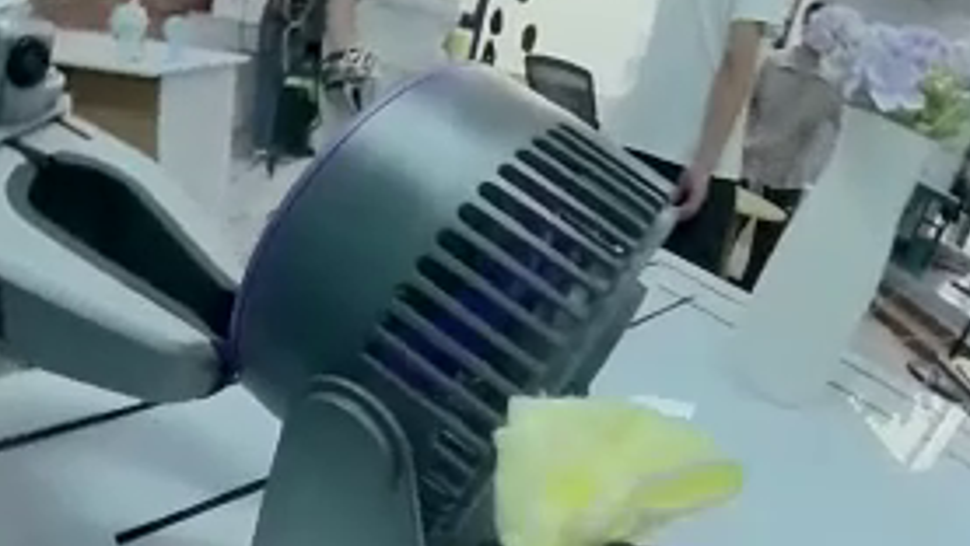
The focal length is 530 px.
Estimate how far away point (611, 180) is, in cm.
13.3
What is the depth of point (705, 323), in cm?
52.6
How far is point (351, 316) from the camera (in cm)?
11.6
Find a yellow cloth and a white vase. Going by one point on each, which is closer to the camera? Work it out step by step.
Yellow cloth: at (590, 474), depth ≈ 9.9 cm
White vase: at (807, 306), depth ≈ 39.1 cm
Comparison: 9.9 < 39.1
Closer to the camera: yellow cloth
